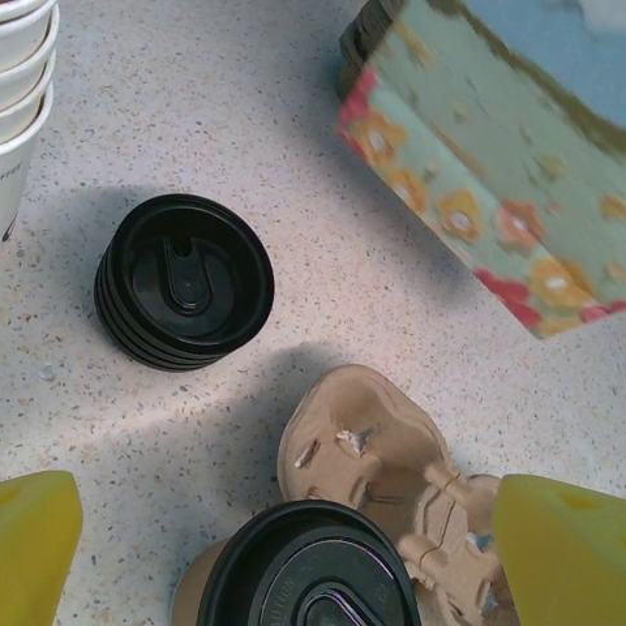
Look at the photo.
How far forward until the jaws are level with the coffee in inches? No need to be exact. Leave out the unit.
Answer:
2
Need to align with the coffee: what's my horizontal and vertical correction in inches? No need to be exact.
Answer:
right 0, then down 4
